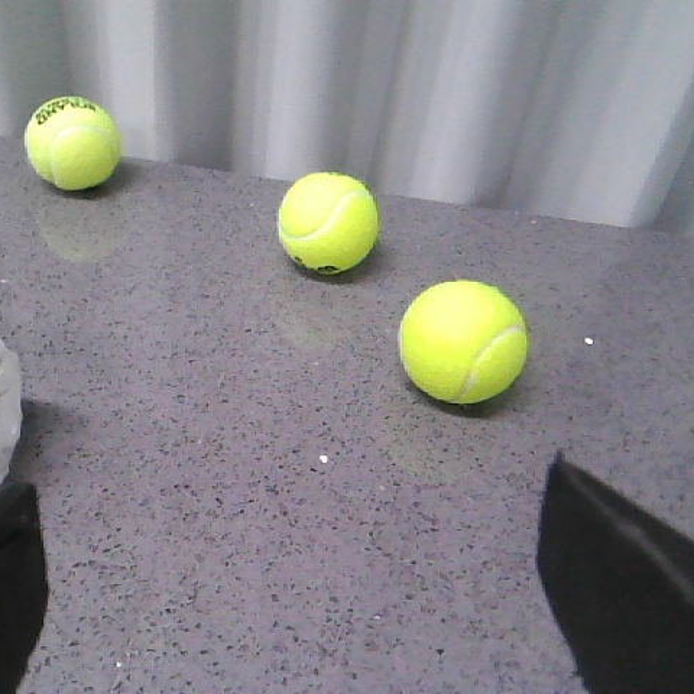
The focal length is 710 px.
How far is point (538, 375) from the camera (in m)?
0.420
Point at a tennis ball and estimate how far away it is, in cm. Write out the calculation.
Pixel: (461, 331)
Endpoints: (399, 341), (527, 341)
Size in pixels = 527 − 399 = 128 px
Actual size ≈ 6.4 cm
Depth = focal length × actual size ÷ size in pixels = 710 × 6.4 ÷ 128 = 35.5 cm
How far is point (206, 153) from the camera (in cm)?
62.6
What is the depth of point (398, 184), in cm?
61.3
